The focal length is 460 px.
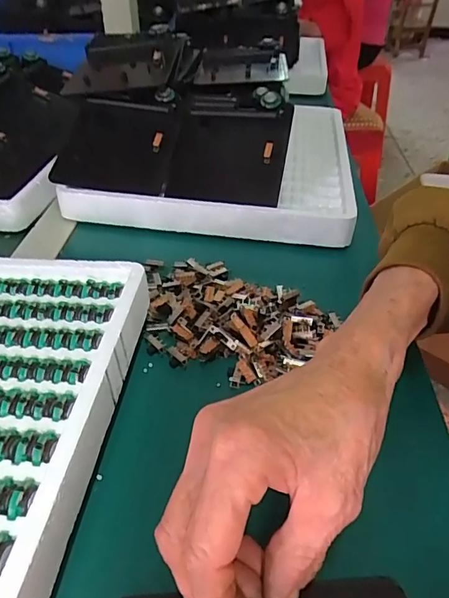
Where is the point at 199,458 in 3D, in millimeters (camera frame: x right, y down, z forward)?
(-10, 65, 187)

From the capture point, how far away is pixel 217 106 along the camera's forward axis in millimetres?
479

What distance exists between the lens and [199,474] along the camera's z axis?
18.6 cm

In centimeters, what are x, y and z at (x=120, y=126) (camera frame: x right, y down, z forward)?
(-10.9, -18.2, 48.8)

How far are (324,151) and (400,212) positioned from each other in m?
0.292

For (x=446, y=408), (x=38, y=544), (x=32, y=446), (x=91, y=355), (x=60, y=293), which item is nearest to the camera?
(x=38, y=544)

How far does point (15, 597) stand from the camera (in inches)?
6.70

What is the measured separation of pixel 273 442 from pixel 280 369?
13.3 centimetres

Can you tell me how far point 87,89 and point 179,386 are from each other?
367mm

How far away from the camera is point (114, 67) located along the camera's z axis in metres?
0.526

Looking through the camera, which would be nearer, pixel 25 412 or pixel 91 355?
pixel 25 412

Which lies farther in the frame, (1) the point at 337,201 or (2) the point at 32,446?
(1) the point at 337,201

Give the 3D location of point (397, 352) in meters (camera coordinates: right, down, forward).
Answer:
(0.079, 0.024, 0.212)

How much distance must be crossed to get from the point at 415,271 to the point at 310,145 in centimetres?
36.7

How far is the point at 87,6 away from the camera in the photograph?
0.938 metres

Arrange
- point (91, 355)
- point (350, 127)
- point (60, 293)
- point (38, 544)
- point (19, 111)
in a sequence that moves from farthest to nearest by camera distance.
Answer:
1. point (350, 127)
2. point (19, 111)
3. point (60, 293)
4. point (91, 355)
5. point (38, 544)

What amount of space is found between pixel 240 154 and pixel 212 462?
35.6cm

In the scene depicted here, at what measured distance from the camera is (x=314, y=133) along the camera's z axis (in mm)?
611

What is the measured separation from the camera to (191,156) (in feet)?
1.577

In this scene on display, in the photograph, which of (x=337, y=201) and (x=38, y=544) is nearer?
(x=38, y=544)

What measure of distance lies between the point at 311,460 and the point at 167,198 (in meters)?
0.311

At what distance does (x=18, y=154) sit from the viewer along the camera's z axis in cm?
50.0

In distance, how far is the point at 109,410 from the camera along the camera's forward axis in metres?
0.260
